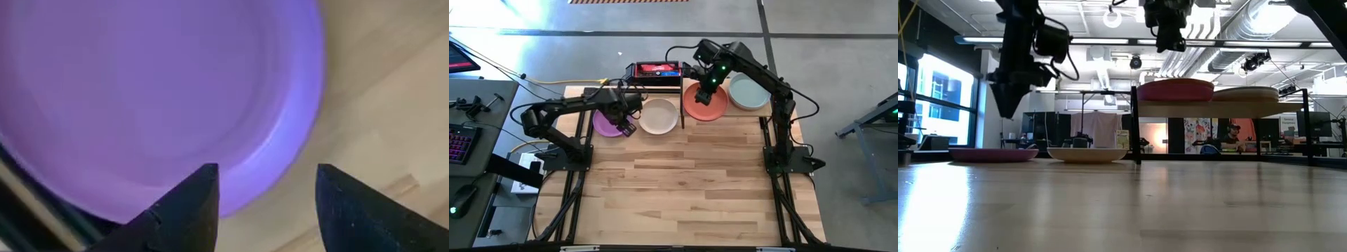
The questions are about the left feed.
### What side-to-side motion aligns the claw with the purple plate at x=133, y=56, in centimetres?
left: 7.0

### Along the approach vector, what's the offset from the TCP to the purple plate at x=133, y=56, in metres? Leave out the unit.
0.112

